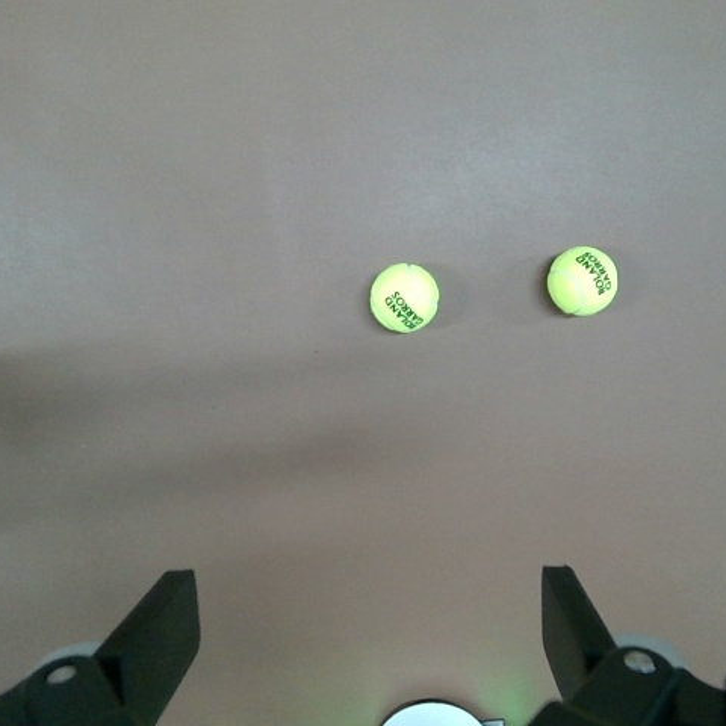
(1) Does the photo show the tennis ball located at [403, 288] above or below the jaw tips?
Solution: above
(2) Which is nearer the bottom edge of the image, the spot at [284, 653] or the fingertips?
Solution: the spot at [284, 653]
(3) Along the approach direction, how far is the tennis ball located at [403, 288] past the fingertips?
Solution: 16.1 in
